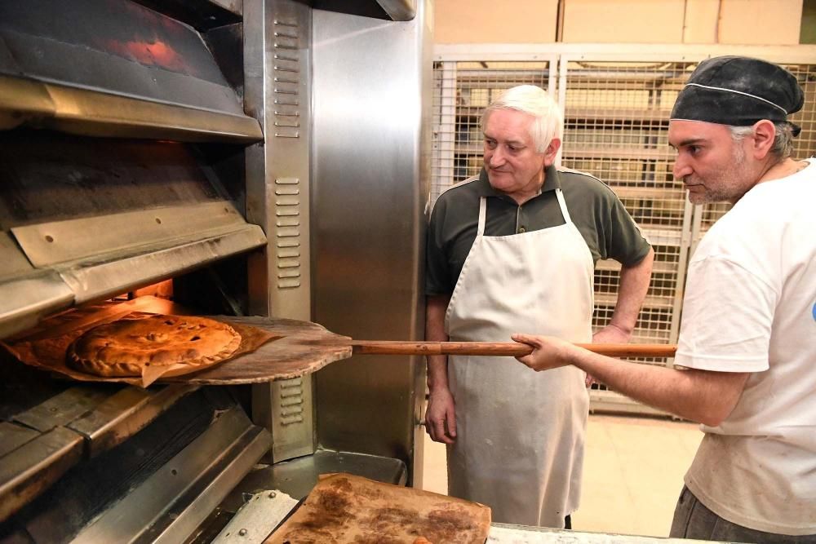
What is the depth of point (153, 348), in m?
1.039
